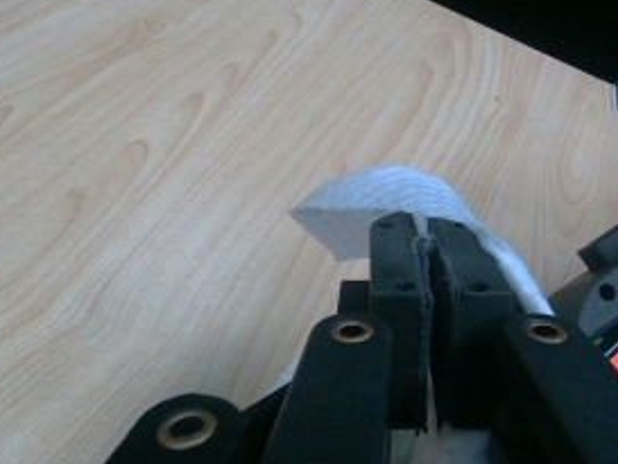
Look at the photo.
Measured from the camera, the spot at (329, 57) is 33.7 centimeters away.
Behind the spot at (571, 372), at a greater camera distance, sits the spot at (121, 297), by 15.3 centimeters.
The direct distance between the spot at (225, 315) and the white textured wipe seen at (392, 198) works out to 12.1 centimeters.
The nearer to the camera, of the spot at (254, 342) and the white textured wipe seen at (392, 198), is the white textured wipe seen at (392, 198).
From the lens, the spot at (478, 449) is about 7.7 centimeters away.
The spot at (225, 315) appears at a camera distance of 21.1 centimeters.
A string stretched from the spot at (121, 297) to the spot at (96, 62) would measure 15.6 centimeters.
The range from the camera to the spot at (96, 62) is 29.6 centimeters.
